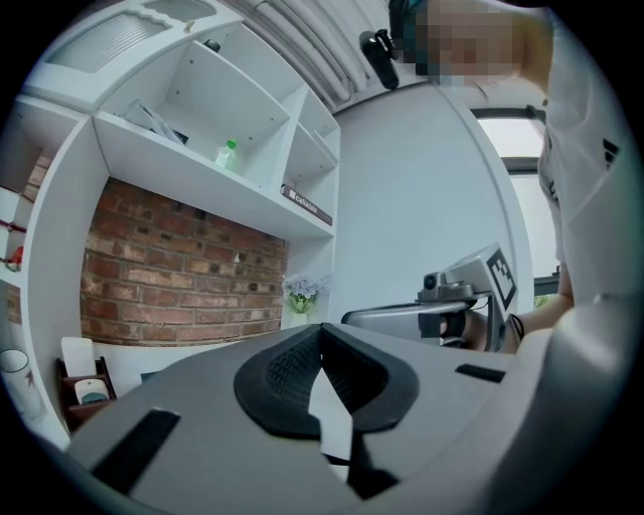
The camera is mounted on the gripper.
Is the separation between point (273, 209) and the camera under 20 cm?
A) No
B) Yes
A) No
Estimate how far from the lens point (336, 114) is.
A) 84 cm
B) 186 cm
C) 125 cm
C) 125 cm
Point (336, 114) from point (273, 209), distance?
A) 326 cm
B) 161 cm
B) 161 cm
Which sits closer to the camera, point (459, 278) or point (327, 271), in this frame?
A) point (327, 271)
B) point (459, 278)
B) point (459, 278)
